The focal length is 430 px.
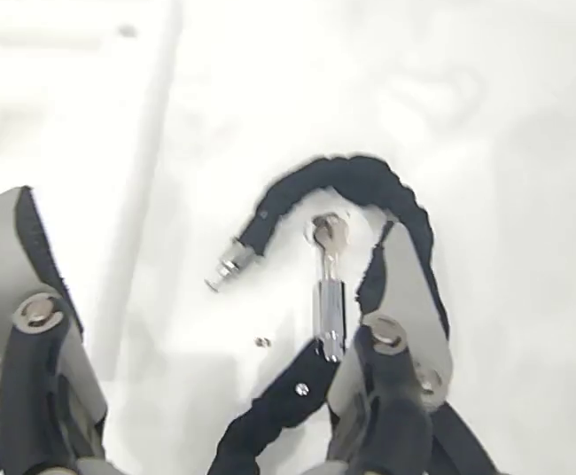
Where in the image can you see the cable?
(372, 182)

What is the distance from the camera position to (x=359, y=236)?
30.0 centimetres

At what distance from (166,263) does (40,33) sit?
8.51 inches

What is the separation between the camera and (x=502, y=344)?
28.6cm

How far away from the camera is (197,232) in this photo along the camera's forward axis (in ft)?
0.950

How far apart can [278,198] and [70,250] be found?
0.137 metres

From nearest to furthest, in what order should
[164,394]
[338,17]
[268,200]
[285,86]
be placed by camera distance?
1. [164,394]
2. [268,200]
3. [285,86]
4. [338,17]

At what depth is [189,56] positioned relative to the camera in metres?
0.338

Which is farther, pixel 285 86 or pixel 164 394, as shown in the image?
pixel 285 86

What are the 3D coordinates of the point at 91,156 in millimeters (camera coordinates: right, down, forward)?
(-131, -54, 267)

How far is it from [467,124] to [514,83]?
59 mm

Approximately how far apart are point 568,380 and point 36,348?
0.307m

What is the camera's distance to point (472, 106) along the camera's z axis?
0.344 metres

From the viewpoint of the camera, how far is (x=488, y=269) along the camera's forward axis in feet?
0.988

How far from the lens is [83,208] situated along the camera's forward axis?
0.252 metres

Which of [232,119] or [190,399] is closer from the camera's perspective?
[190,399]

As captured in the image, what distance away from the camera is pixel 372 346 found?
0.306 ft

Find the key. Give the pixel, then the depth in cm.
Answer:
(330, 229), 29.9 cm

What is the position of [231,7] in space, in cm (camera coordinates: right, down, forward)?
(-4.8, -20.2, 35.9)
